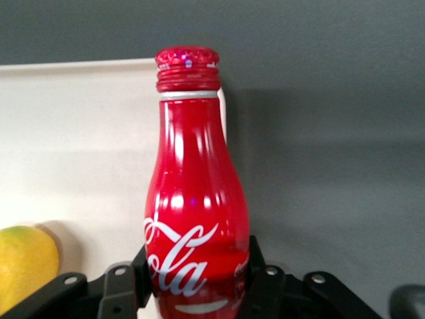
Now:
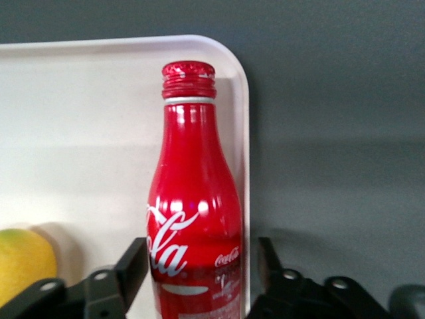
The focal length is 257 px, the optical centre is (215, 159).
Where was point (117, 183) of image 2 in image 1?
[113, 185]
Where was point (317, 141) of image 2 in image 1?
[288, 147]
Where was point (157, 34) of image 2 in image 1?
[148, 55]
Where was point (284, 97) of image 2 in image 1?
[259, 109]
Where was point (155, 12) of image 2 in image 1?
[145, 36]
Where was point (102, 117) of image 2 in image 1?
[99, 127]
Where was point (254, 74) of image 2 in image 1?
[232, 89]
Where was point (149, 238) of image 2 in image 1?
moved
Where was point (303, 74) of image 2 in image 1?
[275, 89]
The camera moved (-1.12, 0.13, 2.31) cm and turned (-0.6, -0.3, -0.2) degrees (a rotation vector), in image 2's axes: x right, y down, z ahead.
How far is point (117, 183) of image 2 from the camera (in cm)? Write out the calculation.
Match in image 1: (113, 185)
Lens distortion: small
Without the rotation = (113, 185) rotated by (0.6, 0.3, 0.2) degrees = (115, 182)
Parallax in x = 115 - 117 = -2 px, too small to triangulate
Estimated depth ~ 17.6 cm
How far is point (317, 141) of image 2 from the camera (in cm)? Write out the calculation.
Match in image 1: (288, 147)
Lens distortion: small
Without the rotation = (288, 147) rotated by (0.6, 0.3, 0.2) degrees = (290, 145)
Parallax in x = 290 - 317 = -27 px
Pixels from centre = 290 - 215 = 75 px
Depth = (focal length * move right - pixels from centre * move ahead) / parallax = (257 * (-1.12) - 75 * 2.31) / (-27) = (-287.84 - 173.25) / (-27) = -461.09 / (-27) = 17.1 cm
